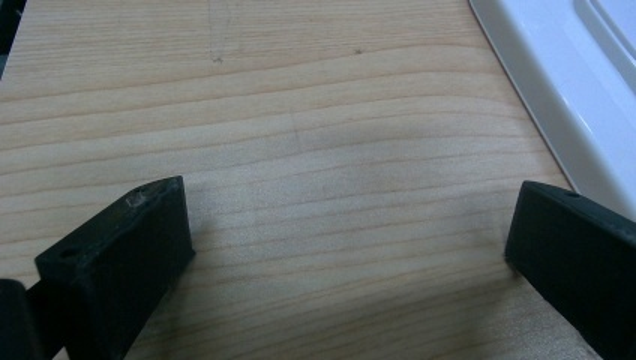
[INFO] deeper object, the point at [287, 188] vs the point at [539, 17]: The point at [539, 17].
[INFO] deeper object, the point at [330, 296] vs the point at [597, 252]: The point at [330, 296].
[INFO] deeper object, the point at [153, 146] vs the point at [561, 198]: The point at [153, 146].
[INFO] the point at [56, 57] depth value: 12.7cm.
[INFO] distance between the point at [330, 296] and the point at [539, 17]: 13.3cm.
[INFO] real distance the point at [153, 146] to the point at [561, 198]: 11.8cm.
